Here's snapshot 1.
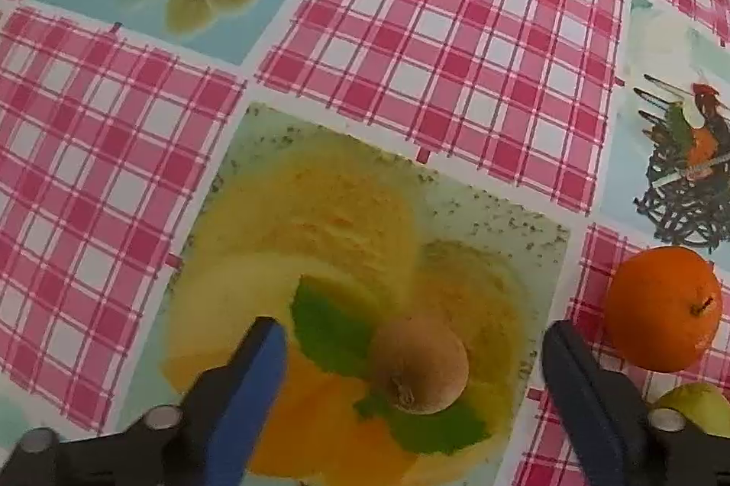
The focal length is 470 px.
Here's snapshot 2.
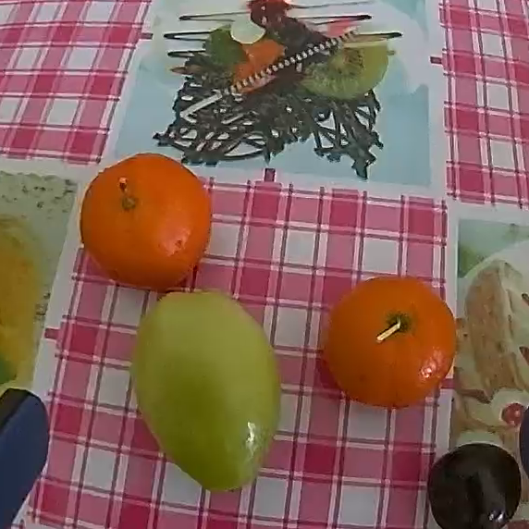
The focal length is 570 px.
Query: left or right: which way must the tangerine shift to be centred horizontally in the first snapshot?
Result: left
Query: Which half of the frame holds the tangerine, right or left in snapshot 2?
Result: left
